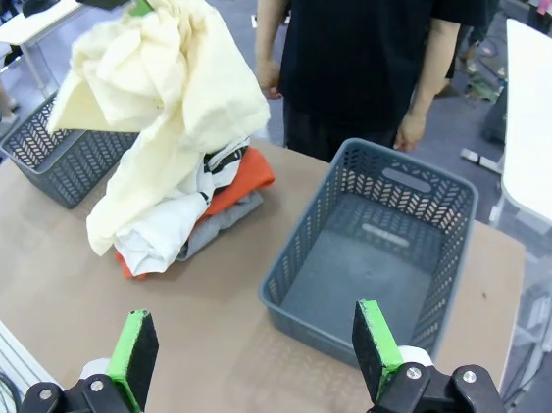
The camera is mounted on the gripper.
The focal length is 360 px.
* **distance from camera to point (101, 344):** 49.2 centimetres
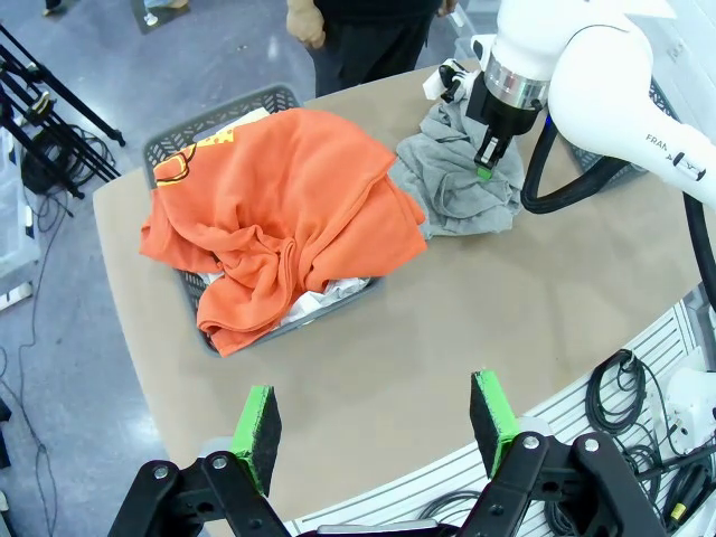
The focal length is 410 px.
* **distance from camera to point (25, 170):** 141.7 centimetres
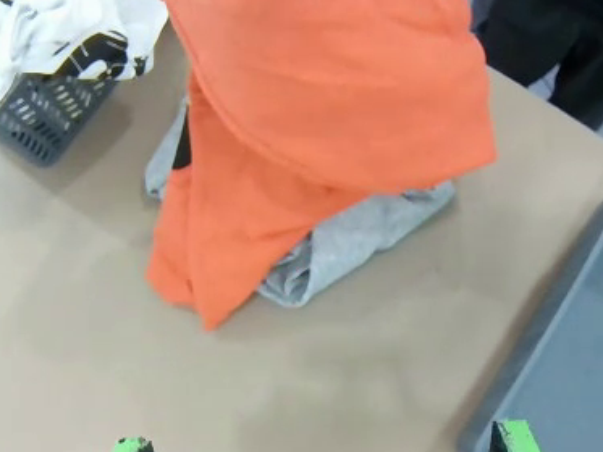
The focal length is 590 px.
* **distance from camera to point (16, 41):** 42.4 centimetres
